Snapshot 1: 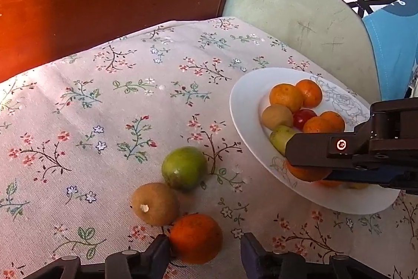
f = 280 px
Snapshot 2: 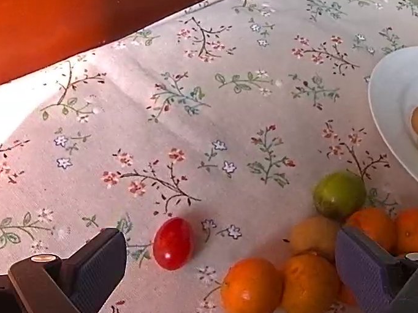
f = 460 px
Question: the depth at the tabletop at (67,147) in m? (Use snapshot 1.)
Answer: 0.195 meters

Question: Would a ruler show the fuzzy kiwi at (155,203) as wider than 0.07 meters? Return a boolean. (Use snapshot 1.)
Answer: false

